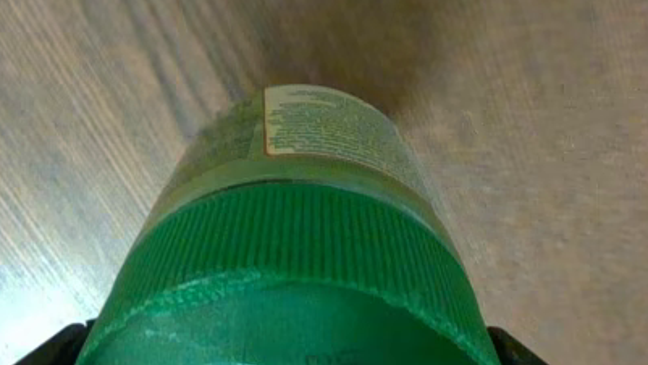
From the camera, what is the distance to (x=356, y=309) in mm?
64

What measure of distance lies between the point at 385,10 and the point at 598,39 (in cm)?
6.7

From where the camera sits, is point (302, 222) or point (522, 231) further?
point (522, 231)

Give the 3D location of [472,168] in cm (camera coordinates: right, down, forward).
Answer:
(5.0, -0.5, 18.5)

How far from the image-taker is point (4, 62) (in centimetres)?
16.1

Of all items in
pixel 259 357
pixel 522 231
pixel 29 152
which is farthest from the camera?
pixel 522 231

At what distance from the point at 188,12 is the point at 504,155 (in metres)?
0.115

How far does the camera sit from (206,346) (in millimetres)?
65

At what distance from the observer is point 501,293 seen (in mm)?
205

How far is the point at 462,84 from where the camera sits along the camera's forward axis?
173 millimetres

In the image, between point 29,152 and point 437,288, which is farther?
point 29,152

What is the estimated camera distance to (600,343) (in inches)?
8.56

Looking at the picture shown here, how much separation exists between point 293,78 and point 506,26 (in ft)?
0.223

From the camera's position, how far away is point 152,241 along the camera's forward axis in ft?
0.250

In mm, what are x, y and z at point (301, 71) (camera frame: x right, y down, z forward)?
(-8, -36, 168)

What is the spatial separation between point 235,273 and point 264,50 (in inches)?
4.55

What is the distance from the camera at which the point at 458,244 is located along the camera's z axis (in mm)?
196

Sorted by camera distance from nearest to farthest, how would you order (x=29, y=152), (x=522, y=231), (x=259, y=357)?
(x=259, y=357) → (x=29, y=152) → (x=522, y=231)

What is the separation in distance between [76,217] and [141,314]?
13.8 centimetres

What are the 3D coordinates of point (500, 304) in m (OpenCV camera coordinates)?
(0.066, 0.046, 0.208)

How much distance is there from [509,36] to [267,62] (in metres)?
0.076

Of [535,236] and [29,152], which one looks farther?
[535,236]

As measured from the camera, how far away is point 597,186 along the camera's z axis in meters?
0.190
